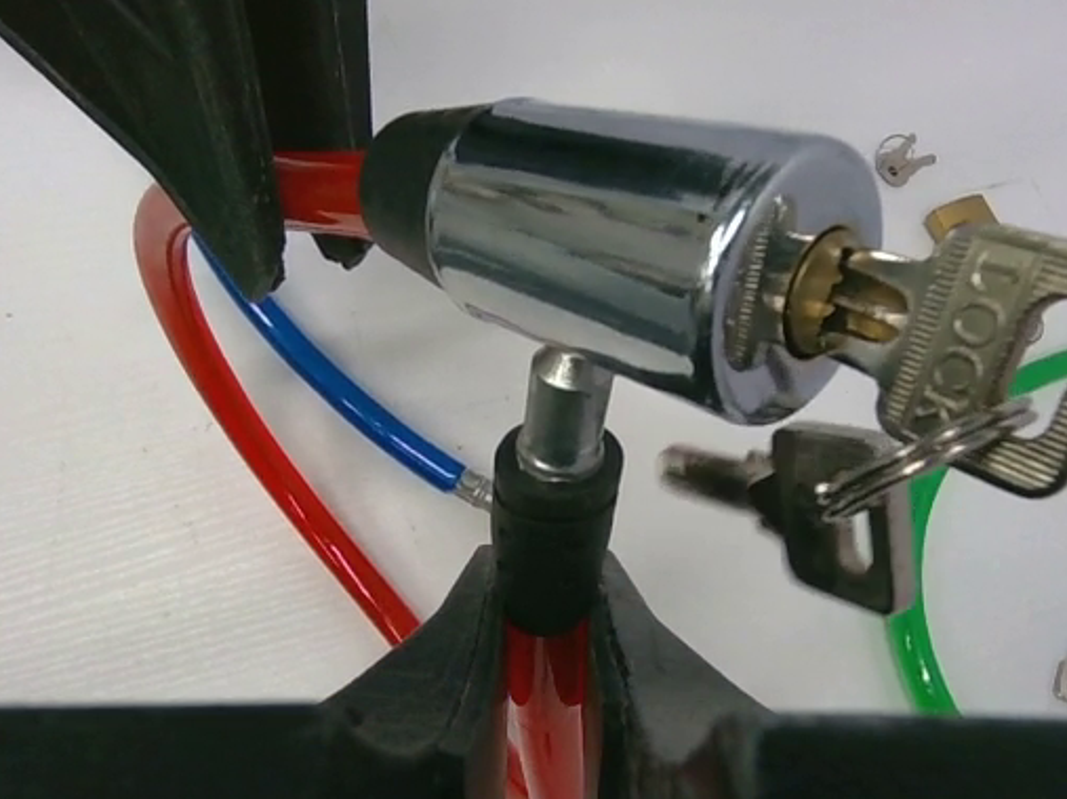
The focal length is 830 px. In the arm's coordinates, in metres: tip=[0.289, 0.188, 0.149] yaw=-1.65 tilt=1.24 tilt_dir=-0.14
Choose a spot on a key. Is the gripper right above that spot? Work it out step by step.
Key: pixel (973, 301)
Where the gripper would land: (548, 570)
Gap right in the image ≈ 0.023 m
Gap up in the image ≈ 0.004 m
Image right, in the arm's axes = (cos(yaw), sin(yaw)) = (cos(-1.65), sin(-1.65)) = (-0.079, -0.997)
Image up, in the arm's axes = (-sin(yaw), cos(yaw)) = (0.997, -0.079)
Move = gap right × image right + gap up × image up = 0.023 × (-0.079, -0.997) + 0.004 × (0.997, -0.079) = (0.002, -0.023) m
Goal = tip + move = (0.289, 0.188) + (0.002, -0.023) = (0.291, 0.165) m
Distance to move = √(0.002² + (-0.023)²) = 0.023 m
Lined up (within 0.02 m)? 0.023 ≥ 0.02, so no
